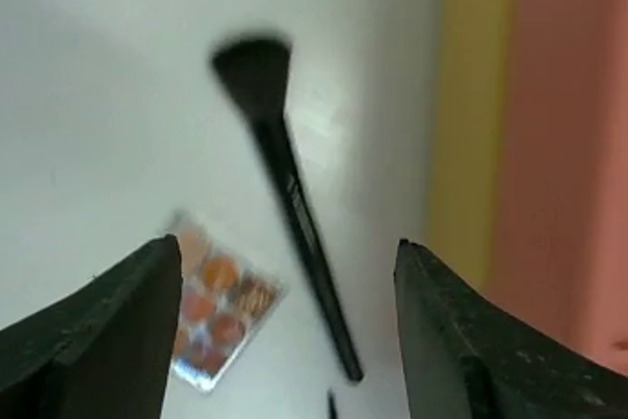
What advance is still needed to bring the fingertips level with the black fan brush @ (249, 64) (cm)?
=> 17.6 cm.
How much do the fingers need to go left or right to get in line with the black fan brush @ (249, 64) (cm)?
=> Left: 2.5 cm.
